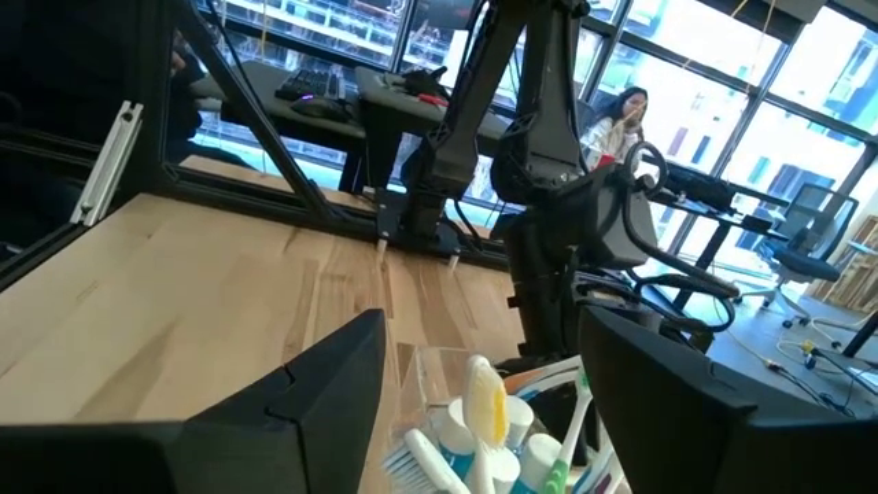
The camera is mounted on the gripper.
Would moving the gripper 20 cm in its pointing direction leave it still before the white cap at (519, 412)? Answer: nope
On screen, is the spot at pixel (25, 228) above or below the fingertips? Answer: above
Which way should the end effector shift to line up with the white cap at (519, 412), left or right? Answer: right
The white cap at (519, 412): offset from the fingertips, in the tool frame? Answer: 2.8 cm to the right, 11.3 cm down, 9.8 cm forward
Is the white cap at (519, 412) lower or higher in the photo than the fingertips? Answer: lower
